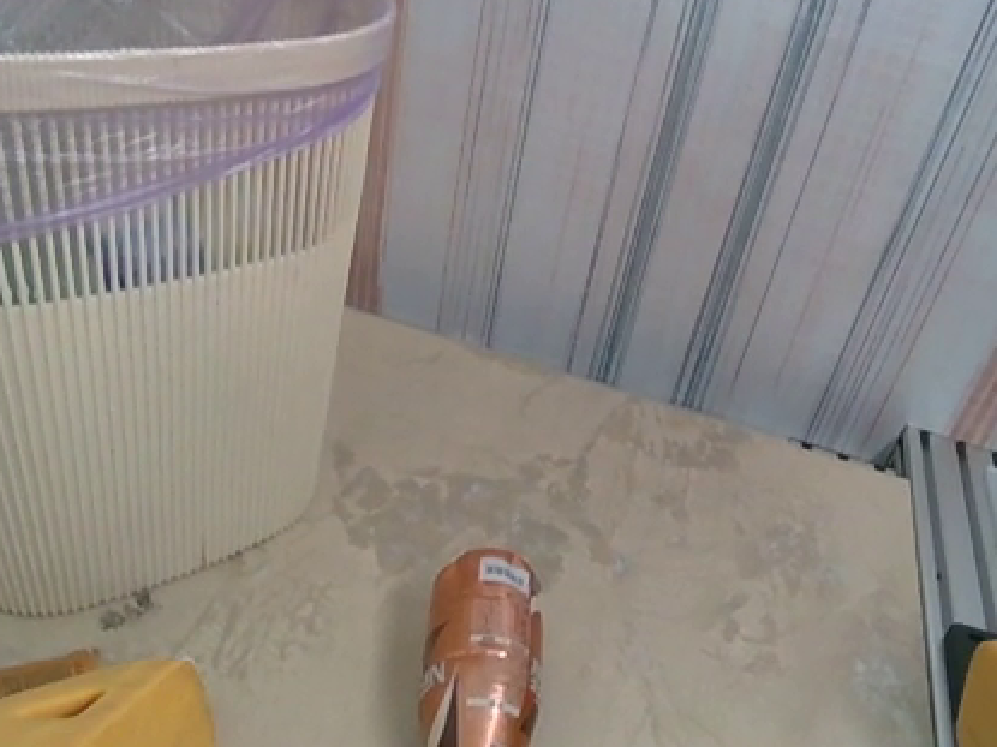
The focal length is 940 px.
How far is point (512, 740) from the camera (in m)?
0.422
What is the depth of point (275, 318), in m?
0.444
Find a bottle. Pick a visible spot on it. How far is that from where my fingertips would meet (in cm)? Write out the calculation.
Where the fingertips would meet: pixel (577, 688), depth: about 9.4 cm
Bottle: pixel (479, 690), depth: about 42.8 cm
Forward = object depth - fingertip depth = 42.8 - 9.4 = 33.4 cm
Right of the fingertips: about -4.2 cm
Down from the fingertips: about 12.3 cm
Distance = sqrt(forward^2 + right^2 + down^2) = sqrt(33.4^2 + (-4.2)^2 + 12.3^2) = 35.8 cm
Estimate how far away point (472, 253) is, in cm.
78.2
